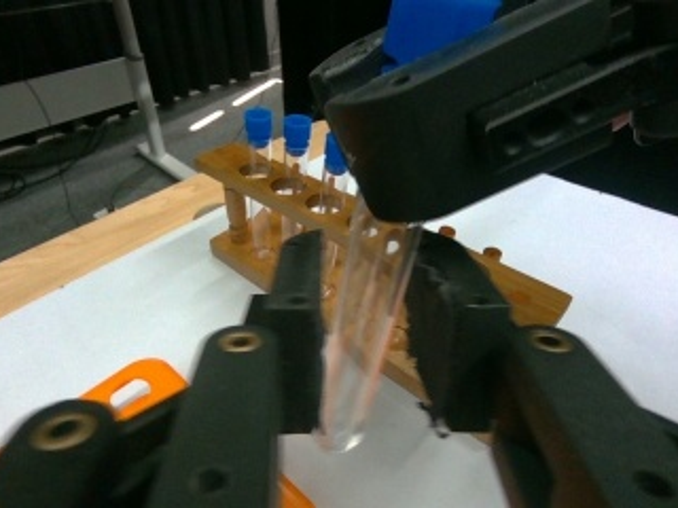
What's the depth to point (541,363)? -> 6.5cm
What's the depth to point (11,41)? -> 157.8cm
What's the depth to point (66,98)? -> 147.4cm
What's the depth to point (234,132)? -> 202.3cm
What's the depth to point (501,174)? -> 7.3cm
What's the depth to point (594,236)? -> 38.9cm
